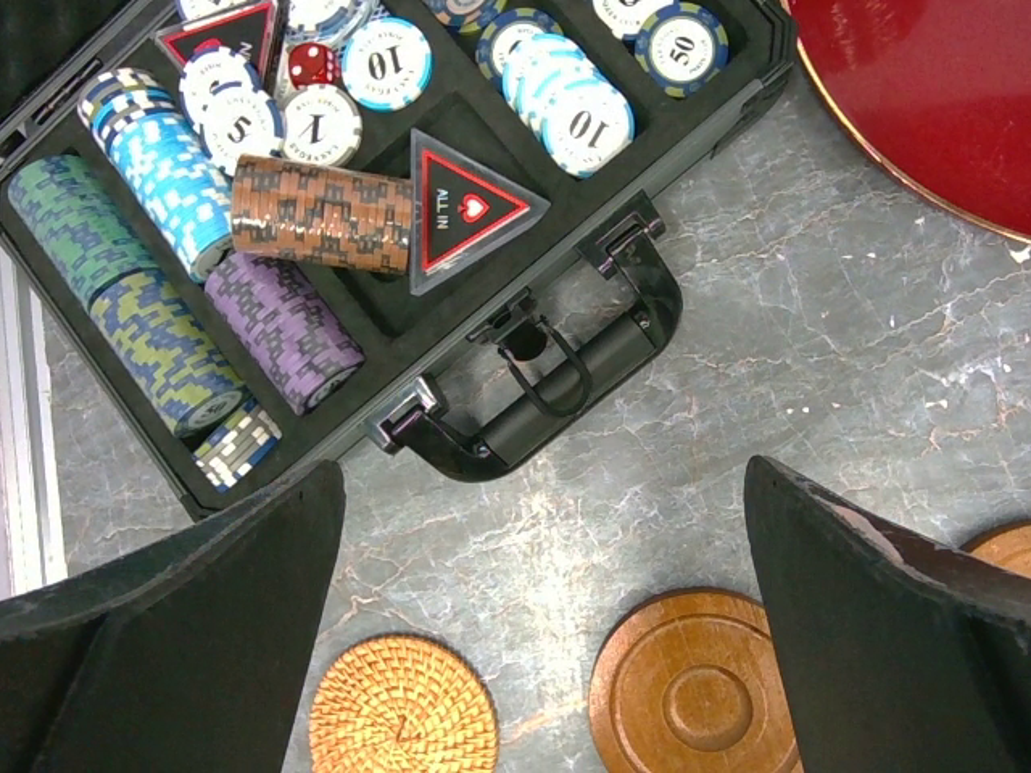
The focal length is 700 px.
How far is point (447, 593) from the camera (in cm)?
34.6
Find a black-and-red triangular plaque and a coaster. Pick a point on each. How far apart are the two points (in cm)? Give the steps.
Black-and-red triangular plaque: pixel (474, 208), depth ~ 29.6 cm
Coaster: pixel (403, 712), depth ~ 34.3 cm
Gap across the image ~ 24.0 cm
Depth gap = 34.3 - 29.6 = 4.7 cm
Distance = sqrt(gap across the image**2 + depth gap**2) = sqrt(24.0**2 + 4.7**2) = 24.5 cm
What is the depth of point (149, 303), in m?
0.302
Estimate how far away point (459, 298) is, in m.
0.295
